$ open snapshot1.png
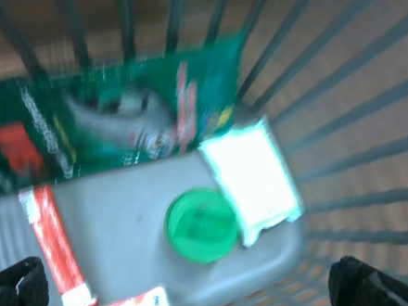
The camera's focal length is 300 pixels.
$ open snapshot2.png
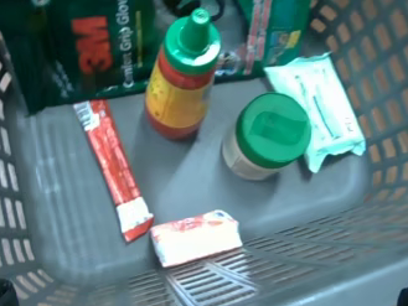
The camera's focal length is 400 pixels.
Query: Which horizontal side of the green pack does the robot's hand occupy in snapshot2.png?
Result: Right.
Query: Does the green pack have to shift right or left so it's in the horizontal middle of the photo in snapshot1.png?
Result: Right.
